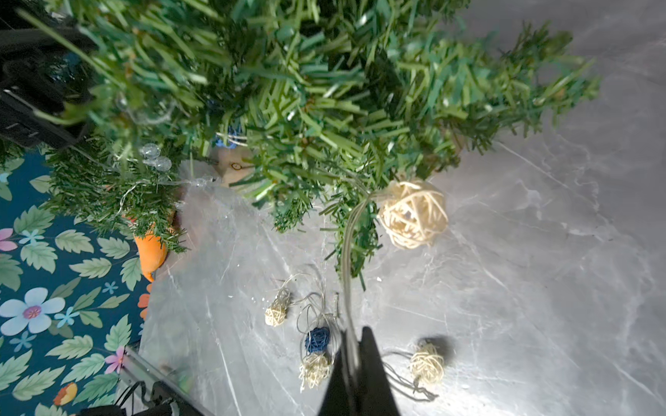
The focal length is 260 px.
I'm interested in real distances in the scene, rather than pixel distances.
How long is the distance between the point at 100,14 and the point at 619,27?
0.356m

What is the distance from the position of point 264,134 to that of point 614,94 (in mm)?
286

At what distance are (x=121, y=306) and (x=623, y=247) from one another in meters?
0.958

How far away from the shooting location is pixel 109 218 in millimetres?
368

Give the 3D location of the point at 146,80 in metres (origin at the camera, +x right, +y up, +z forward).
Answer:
(-0.064, 0.042, 0.092)

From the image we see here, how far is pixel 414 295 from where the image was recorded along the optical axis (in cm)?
27.8

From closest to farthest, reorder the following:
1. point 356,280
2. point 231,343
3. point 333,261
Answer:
point 356,280, point 333,261, point 231,343

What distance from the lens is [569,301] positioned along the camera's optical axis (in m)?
0.198

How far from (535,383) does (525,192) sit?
0.491 ft

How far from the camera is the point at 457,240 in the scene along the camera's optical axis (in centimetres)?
25.8

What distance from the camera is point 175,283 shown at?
0.637m

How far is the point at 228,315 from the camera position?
48.5 cm

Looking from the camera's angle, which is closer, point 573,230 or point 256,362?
point 573,230

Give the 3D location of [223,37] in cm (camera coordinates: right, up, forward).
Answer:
(-4.0, 5.9, 9.5)

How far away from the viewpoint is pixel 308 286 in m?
0.375

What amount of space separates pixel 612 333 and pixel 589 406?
2.11 inches

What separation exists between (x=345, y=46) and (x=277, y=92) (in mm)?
32

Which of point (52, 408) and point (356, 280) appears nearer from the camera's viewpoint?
point (356, 280)

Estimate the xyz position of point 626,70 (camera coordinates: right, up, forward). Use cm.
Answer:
(24.7, 10.8, 19.3)

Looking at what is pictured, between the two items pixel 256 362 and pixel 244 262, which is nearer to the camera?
pixel 256 362

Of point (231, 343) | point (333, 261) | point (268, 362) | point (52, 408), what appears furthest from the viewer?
point (52, 408)

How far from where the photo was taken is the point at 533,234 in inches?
8.61

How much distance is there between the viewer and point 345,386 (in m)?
0.072
